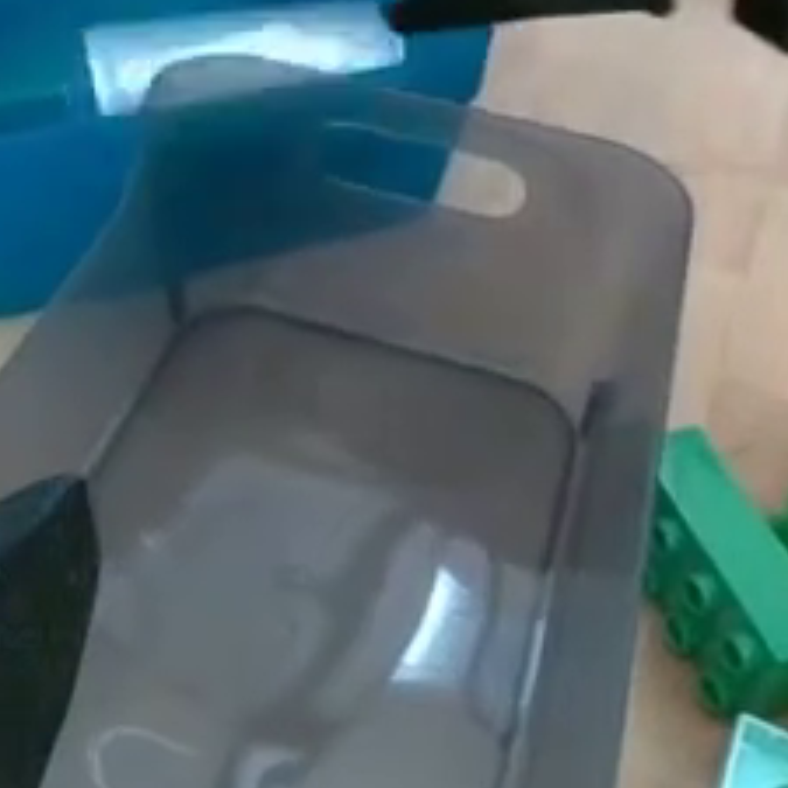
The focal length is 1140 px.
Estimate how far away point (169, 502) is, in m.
0.290
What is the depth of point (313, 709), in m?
0.253
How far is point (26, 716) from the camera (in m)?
0.091
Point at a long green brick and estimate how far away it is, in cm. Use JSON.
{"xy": [751, 625], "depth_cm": 24.4}
